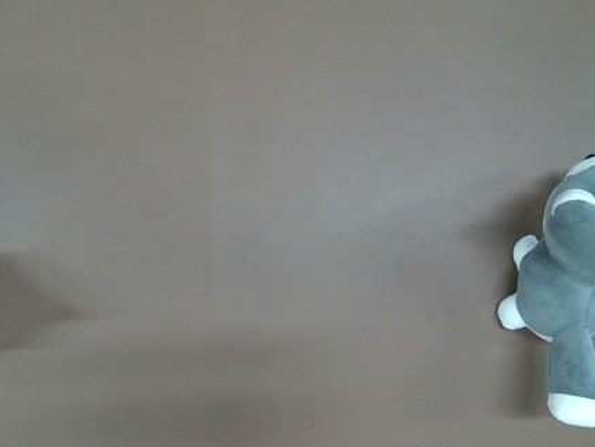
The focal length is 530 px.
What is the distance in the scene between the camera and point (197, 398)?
2.067 feet

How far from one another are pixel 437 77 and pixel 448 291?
0.837 ft

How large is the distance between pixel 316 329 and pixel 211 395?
0.150 m

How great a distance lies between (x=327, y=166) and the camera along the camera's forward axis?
64.5 centimetres

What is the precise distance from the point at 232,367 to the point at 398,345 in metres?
0.202

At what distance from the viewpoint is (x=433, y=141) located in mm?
645

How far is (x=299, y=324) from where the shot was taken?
63.4 centimetres

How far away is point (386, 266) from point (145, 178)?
0.308 m

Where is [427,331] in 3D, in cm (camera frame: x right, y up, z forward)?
(15.6, -13.0, 63.1)

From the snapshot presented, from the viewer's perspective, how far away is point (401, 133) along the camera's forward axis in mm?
646

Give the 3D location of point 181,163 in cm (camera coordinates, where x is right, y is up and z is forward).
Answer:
(-13.9, 7.1, 64.7)

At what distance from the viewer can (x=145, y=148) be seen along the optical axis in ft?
2.128

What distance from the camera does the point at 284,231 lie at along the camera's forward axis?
640 millimetres

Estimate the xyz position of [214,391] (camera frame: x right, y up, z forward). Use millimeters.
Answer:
(-101, -203, 630)

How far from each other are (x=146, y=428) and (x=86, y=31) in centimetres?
48.6

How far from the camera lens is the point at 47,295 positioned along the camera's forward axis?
0.639m

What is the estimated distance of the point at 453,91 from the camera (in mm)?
648

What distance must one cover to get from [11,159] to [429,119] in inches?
19.90
